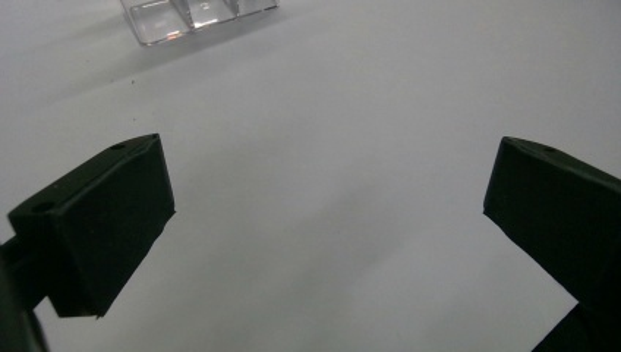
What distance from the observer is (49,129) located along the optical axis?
202 mm

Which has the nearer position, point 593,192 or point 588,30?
point 593,192

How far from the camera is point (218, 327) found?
5.75 inches

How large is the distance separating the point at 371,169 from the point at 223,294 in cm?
11.2

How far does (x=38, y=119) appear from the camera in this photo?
205 mm

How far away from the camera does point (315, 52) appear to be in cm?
26.1

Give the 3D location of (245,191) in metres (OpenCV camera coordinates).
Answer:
(-0.037, 0.009, 0.186)

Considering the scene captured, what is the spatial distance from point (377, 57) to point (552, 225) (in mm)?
220

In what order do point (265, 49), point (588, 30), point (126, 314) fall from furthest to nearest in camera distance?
point (588, 30) → point (265, 49) → point (126, 314)

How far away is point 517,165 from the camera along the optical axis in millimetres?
77

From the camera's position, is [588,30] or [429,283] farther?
[588,30]

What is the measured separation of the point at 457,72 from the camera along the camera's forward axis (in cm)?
25.6

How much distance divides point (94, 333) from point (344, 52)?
0.809 feet

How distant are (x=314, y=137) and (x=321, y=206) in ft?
0.169

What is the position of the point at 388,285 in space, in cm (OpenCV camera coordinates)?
(4.1, 5.6, 16.1)

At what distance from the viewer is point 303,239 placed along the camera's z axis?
17.2cm

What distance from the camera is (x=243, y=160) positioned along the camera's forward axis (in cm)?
19.8

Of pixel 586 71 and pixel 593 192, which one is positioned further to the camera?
pixel 586 71

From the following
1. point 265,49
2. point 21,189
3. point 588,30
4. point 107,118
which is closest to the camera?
point 21,189

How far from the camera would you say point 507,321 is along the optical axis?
15.5 centimetres

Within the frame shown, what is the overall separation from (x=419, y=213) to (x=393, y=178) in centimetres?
2.7

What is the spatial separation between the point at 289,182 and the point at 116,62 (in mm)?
170

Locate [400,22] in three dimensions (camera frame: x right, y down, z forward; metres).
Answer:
(0.084, -0.140, 0.290)
